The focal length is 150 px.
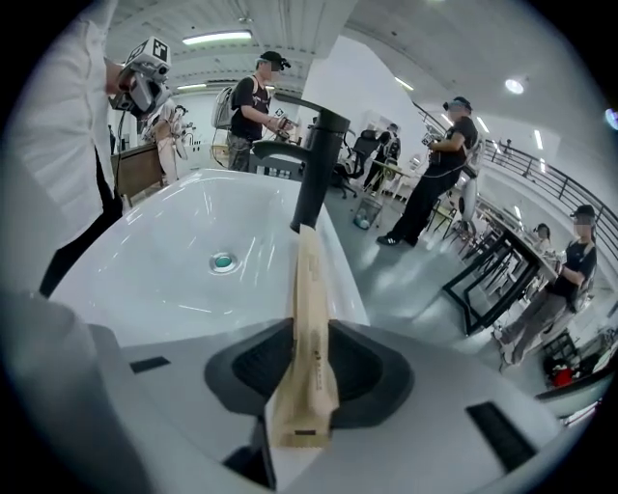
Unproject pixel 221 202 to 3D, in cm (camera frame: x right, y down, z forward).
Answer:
(-22.7, -11.3, 33.0)

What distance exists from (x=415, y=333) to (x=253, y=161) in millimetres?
1599

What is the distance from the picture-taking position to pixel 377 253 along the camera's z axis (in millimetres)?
1230

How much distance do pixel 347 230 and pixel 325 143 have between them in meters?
1.32

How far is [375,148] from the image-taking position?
184.8cm

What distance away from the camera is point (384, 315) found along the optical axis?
2.455 feet

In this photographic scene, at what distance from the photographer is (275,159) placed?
100.2 cm

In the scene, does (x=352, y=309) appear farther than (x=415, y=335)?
No

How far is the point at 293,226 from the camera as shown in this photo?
233mm

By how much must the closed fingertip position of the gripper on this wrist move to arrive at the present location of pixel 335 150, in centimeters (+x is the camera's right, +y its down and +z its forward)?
(4.0, -18.0, 6.3)

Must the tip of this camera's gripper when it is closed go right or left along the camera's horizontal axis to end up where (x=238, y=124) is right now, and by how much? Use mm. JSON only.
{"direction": "left", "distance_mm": 605}

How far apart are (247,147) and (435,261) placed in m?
2.27

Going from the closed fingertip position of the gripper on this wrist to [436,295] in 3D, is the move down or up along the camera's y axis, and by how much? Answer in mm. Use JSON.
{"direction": "down", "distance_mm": 350}

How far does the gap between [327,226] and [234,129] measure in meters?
1.41

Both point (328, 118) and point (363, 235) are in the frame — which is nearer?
point (328, 118)

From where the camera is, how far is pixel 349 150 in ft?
7.35

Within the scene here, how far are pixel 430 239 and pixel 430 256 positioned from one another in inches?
24.34

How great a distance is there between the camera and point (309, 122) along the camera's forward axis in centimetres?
237.7

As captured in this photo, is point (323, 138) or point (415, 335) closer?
point (323, 138)

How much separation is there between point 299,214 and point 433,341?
1056 mm

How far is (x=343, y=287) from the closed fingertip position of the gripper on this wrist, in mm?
68

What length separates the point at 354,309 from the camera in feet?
0.45

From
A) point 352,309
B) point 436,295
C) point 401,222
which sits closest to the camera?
point 352,309

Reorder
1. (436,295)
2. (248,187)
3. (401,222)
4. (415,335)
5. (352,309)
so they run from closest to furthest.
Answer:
(352,309) < (248,187) < (415,335) < (436,295) < (401,222)

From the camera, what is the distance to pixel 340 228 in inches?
56.47

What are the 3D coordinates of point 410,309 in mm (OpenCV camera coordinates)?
(659, 413, 805)

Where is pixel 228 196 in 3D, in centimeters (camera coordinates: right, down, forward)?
(-21.4, -13.1, 34.0)
